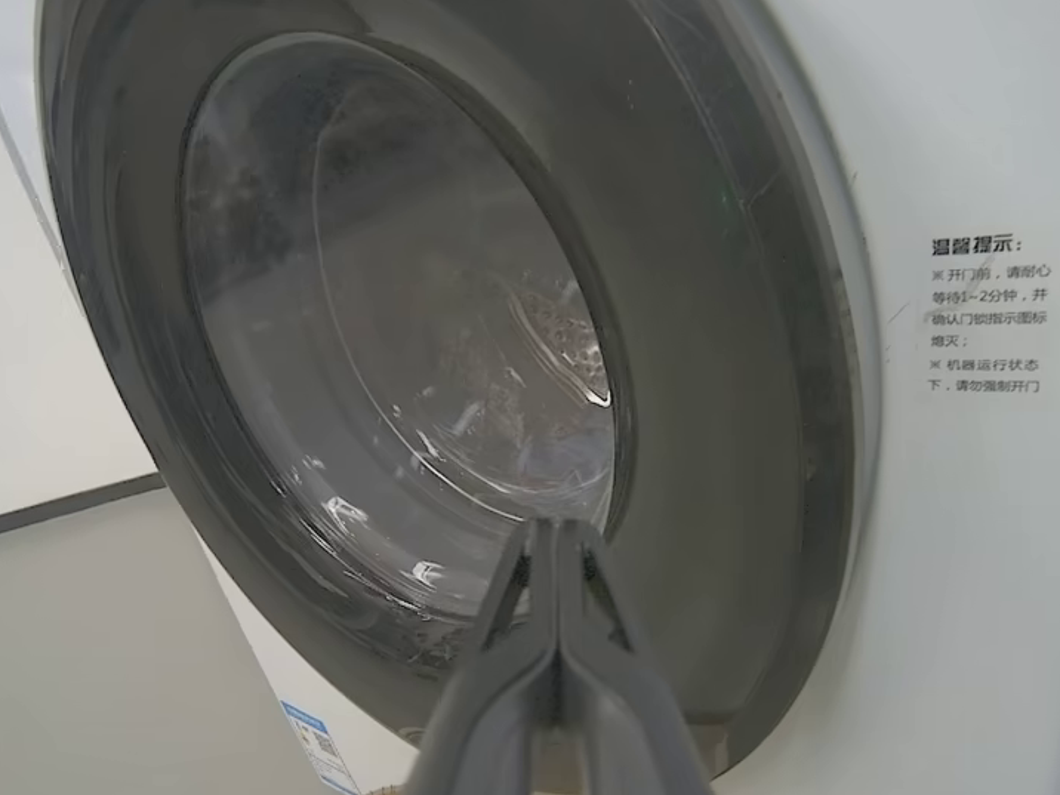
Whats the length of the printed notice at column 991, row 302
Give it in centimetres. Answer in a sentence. End to end, the printed notice at column 991, row 302 spans about 4.6cm.
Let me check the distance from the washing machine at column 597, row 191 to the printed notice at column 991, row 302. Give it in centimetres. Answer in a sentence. Going straight from the washing machine at column 597, row 191 to the printed notice at column 991, row 302 covers 10.7cm.
